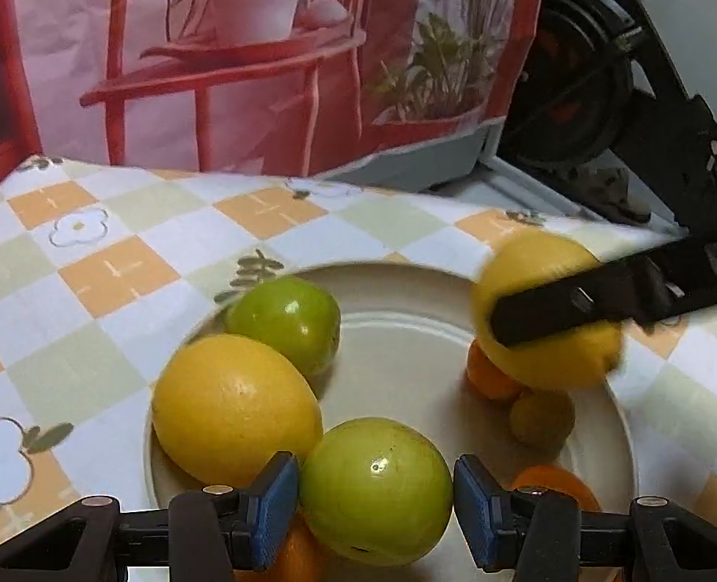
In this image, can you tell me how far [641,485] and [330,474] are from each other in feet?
0.559

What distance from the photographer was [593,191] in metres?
1.389

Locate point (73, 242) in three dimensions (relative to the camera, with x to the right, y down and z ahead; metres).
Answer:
(-0.178, -0.033, 0.313)

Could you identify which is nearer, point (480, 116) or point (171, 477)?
point (171, 477)

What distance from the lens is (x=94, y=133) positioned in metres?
0.606

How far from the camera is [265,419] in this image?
17.8 cm

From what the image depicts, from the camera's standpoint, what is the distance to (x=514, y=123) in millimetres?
1355

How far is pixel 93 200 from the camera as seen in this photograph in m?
0.351

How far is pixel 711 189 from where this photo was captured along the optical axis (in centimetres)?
103.8

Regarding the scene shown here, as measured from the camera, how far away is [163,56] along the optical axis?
615 millimetres

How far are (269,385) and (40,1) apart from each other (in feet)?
1.759

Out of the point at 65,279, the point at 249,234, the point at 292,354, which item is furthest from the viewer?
the point at 249,234

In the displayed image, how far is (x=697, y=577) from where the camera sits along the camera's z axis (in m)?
0.059

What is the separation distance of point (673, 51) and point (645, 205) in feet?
1.446

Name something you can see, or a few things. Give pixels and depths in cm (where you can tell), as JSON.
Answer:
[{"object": "checked tablecloth", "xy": [90, 280], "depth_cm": 28.8}, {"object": "exercise bike", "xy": [641, 81], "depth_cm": 111.4}, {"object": "small brownish fruit", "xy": [543, 416], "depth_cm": 21.9}, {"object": "plate", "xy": [407, 353], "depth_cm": 26.2}, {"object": "orange", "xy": [489, 375]}, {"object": "green fruit", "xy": [375, 488], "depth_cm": 13.3}]

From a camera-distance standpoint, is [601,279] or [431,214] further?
[431,214]

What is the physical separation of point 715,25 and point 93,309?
149.1 centimetres

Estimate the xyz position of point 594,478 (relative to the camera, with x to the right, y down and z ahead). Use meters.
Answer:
(0.101, 0.079, 0.211)
